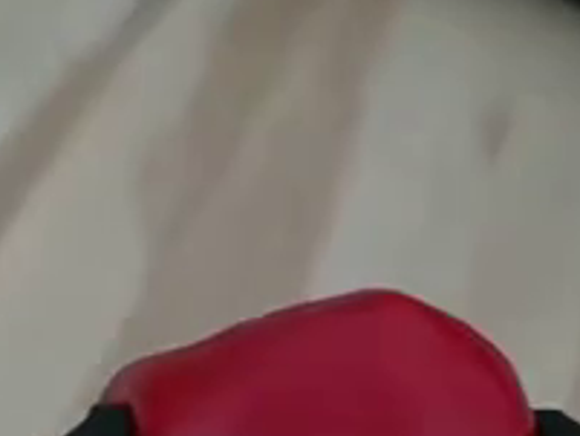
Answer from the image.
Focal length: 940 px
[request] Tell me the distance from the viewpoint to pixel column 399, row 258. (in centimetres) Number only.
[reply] 30.9
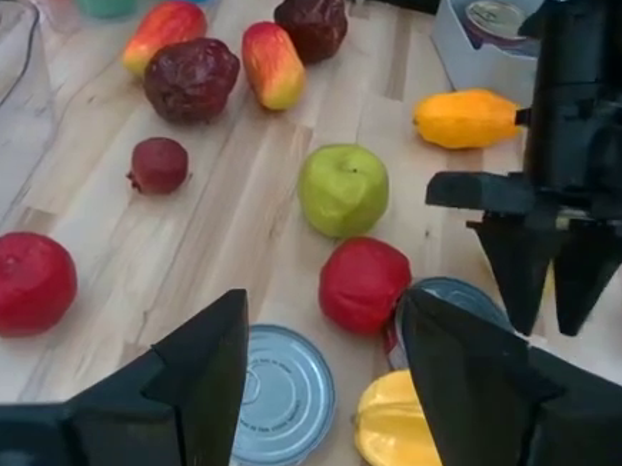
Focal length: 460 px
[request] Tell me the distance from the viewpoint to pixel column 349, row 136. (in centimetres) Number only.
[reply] 49.0
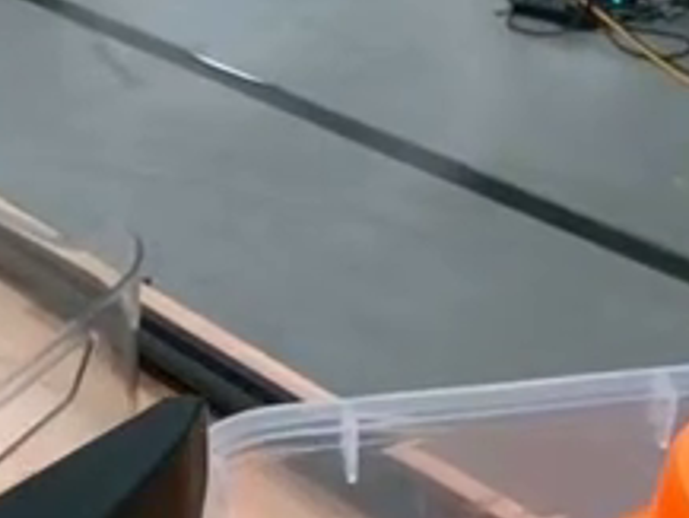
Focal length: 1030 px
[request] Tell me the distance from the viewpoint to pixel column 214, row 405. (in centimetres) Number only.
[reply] 46.9
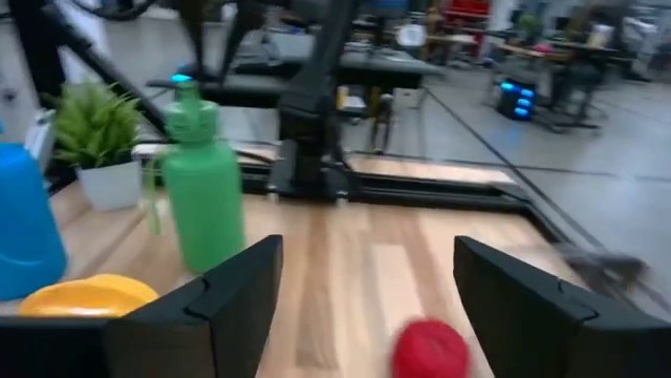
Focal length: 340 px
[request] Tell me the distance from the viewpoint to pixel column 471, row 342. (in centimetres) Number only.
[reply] 33.7
